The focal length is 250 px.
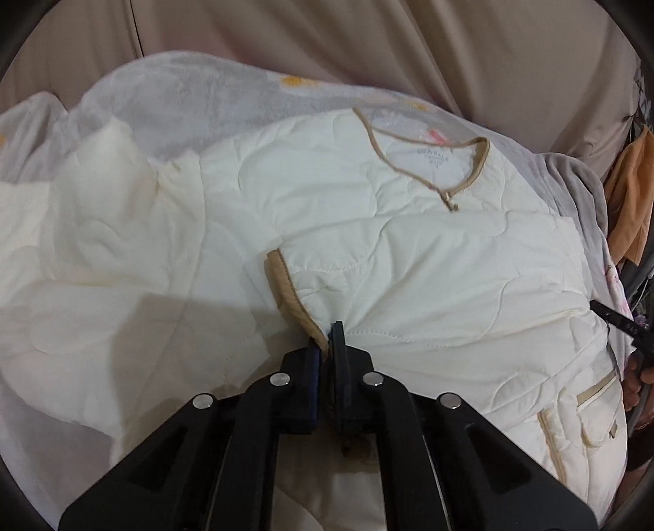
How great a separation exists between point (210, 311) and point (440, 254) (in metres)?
0.138

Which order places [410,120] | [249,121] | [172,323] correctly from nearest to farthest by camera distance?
[172,323] → [249,121] → [410,120]

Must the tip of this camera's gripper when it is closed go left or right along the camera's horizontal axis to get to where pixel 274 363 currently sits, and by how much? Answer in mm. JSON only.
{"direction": "left", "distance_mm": 23}

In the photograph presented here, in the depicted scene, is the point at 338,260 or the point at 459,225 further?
the point at 459,225

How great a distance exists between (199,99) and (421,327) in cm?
32.2

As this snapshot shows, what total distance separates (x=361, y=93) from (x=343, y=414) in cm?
40.4

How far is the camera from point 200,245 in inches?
4.75

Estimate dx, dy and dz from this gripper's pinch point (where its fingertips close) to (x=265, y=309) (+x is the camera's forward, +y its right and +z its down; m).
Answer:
(-0.013, -0.028, -0.016)

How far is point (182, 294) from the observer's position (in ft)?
0.343

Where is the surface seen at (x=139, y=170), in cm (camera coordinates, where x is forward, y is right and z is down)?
(12.1, -11.9, -6.3)

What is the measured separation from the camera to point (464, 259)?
0.157 meters

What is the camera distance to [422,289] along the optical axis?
0.139 metres

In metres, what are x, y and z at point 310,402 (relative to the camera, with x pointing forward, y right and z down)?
(0.069, -0.005, 0.040)

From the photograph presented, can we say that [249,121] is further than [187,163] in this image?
Yes

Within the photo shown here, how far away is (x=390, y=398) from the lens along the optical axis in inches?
2.65

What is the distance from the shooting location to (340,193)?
0.170 m

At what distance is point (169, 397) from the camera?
0.257ft

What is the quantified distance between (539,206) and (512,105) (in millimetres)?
312

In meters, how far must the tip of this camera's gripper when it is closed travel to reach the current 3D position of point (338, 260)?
0.040

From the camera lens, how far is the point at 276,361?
0.108 metres

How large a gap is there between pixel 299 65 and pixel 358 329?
39.0 cm

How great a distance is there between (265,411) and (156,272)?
86mm

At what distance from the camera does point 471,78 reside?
12.11 inches

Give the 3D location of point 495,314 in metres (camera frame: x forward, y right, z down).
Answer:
(0.145, 0.117, 0.031)

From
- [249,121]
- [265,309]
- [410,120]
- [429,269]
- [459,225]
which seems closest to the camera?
[265,309]

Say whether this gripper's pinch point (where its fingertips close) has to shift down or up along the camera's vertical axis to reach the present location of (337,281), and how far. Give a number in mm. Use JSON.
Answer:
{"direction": "up", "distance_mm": 29}

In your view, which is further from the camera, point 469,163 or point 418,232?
point 469,163
